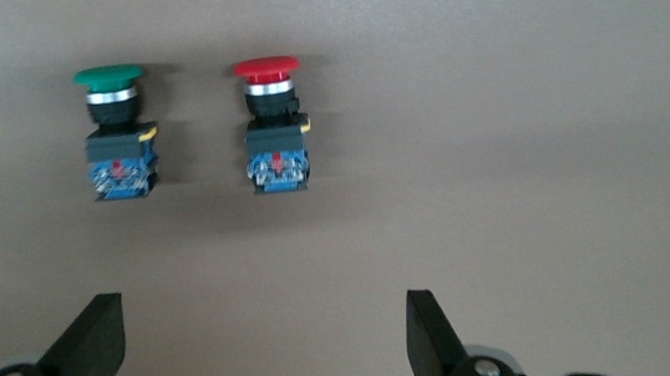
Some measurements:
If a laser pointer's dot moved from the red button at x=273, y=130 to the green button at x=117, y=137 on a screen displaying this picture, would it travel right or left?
Left

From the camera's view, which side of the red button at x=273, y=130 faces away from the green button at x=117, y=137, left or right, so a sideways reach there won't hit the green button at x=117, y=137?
Right

